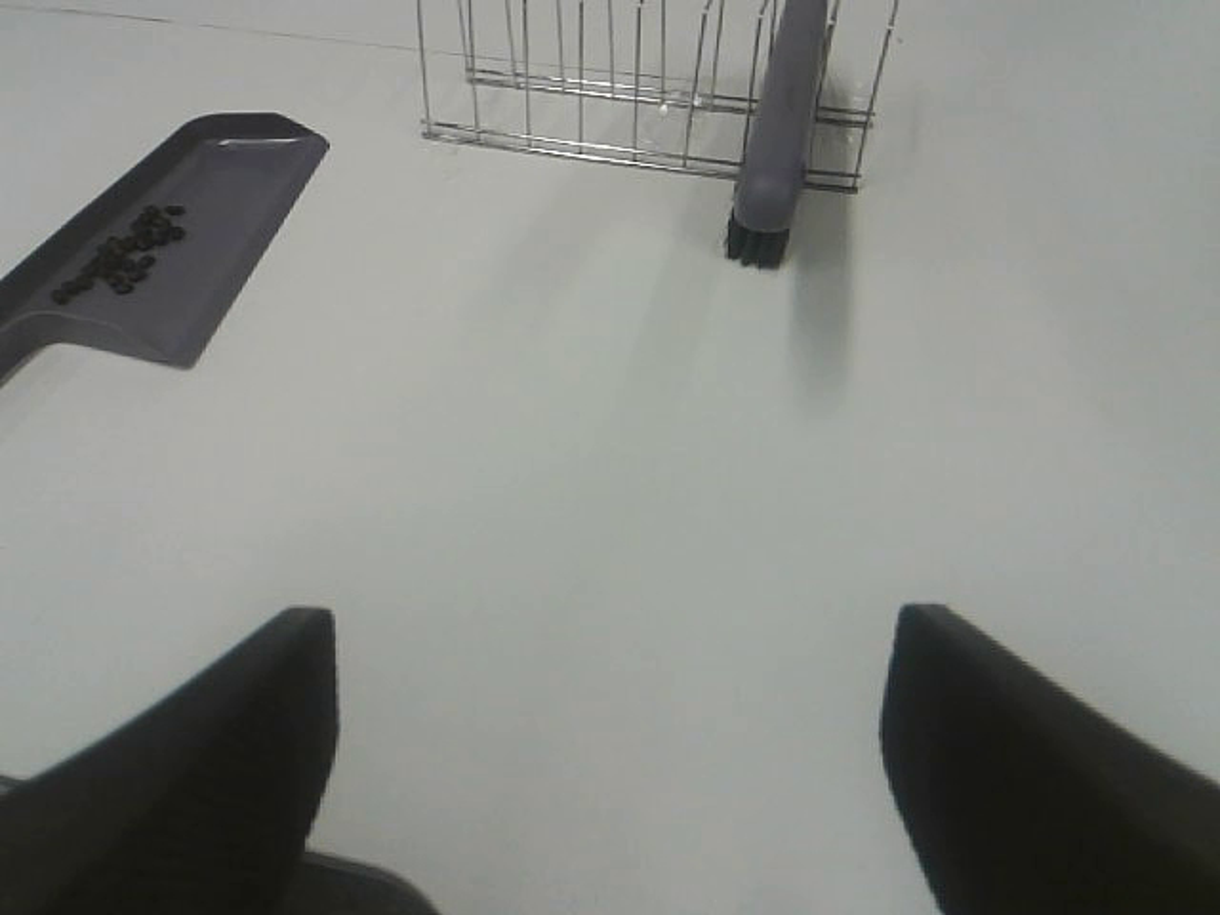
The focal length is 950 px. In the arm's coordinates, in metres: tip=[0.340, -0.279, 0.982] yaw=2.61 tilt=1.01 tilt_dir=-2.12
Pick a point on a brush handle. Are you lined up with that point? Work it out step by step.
Brush handle: at (769, 182)
Going straight down, the gripper lands: below the image
Offset right in the image ≈ 0.080 m
Offset up in the image ≈ 0.293 m
Image right, in the arm's axes = (cos(yaw), sin(yaw)) = (cos(2.61), sin(2.61)) = (-0.862, 0.507)
Image up, in the arm's axes = (-sin(yaw), cos(yaw)) = (-0.507, -0.862)
Move = offset right · image right + offset up · image up = 0.080 · (-0.862, 0.507) + 0.293 · (-0.507, -0.862) = (-0.218, -0.212) m
Target = tip + move = (0.340, -0.279) + (-0.218, -0.212) = (0.122, -0.491) m
Distance to move = √((-0.218)² + (-0.212)²) = 0.304 m
Lined up (within 0.02 m)? 0.304 ≥ 0.02, so no
